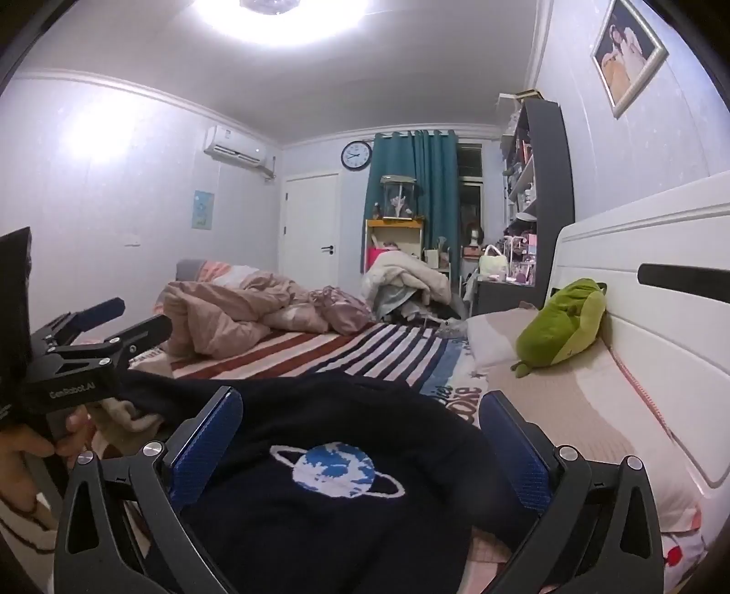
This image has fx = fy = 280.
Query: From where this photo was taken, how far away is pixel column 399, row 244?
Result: about 309.0 cm
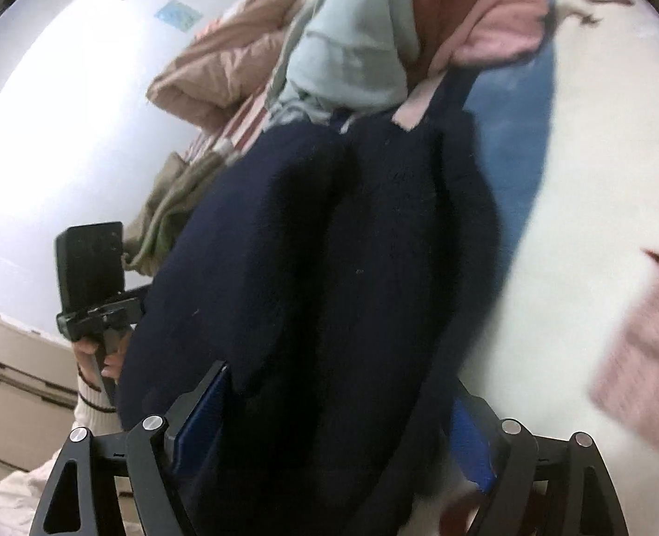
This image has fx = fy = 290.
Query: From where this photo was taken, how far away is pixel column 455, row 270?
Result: about 11.4 cm
